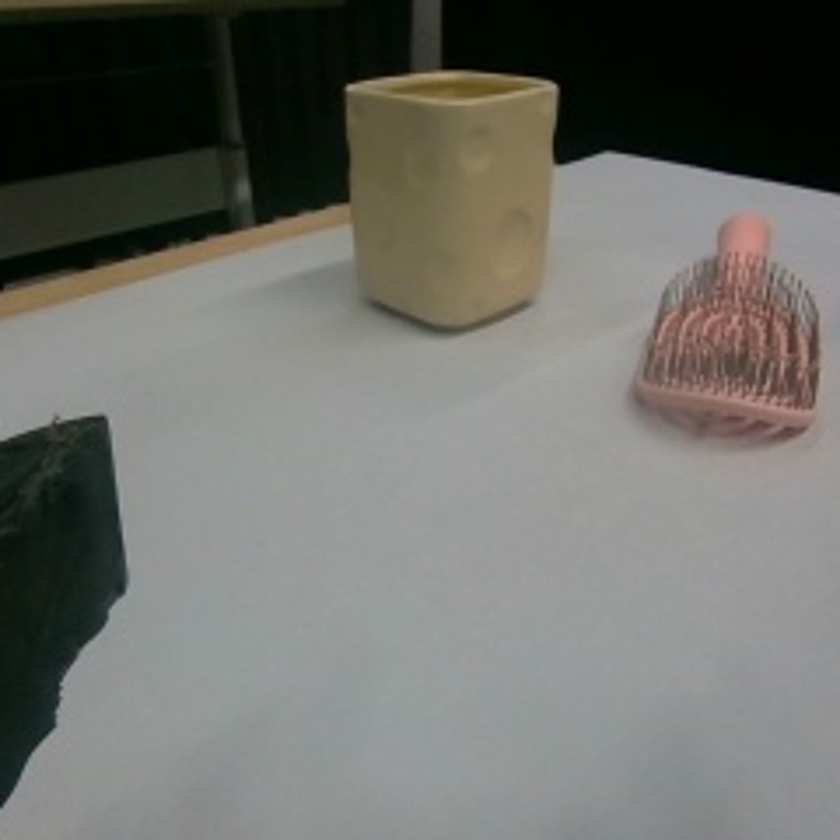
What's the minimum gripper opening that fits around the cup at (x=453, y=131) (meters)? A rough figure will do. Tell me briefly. 0.10 meters wide.
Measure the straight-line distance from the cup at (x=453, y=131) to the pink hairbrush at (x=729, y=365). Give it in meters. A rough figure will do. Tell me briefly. About 0.15 meters.
